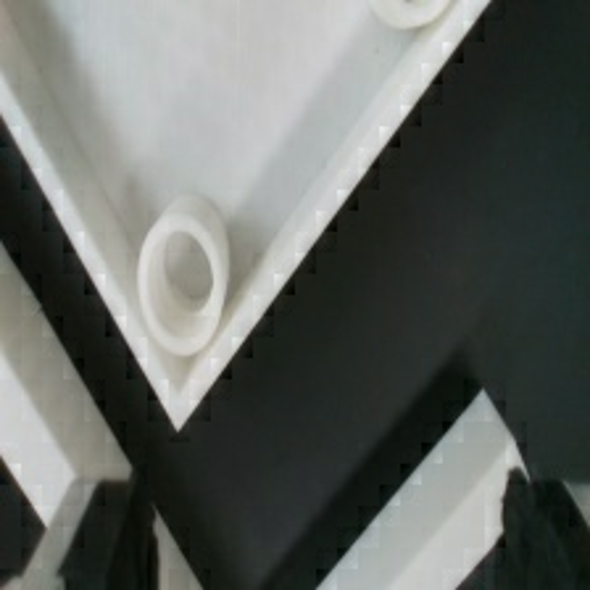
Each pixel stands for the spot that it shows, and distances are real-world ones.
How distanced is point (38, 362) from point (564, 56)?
0.241 m

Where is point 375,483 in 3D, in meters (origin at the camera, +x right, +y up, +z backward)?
(0.039, -0.056, -0.213)

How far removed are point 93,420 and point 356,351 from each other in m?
0.125

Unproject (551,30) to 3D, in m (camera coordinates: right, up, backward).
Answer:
(0.110, 0.064, -0.181)

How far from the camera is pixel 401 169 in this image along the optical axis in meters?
0.188

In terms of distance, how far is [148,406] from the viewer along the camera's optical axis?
0.658 ft

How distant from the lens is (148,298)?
0.163 m

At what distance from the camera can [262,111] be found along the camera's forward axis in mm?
180

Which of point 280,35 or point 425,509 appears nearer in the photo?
point 280,35

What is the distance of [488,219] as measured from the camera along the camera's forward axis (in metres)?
0.194

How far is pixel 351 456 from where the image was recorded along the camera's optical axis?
0.210m

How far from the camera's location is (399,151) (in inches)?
7.34

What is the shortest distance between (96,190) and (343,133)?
107 millimetres

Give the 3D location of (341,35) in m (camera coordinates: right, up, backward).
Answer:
(0.018, 0.061, -0.176)

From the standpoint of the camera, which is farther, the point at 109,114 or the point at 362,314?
the point at 362,314

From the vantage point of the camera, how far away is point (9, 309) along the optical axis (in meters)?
0.176

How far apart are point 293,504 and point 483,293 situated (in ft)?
0.361

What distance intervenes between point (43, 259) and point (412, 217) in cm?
16.7

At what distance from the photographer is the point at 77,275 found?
0.189 m

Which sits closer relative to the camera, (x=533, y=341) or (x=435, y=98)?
(x=435, y=98)
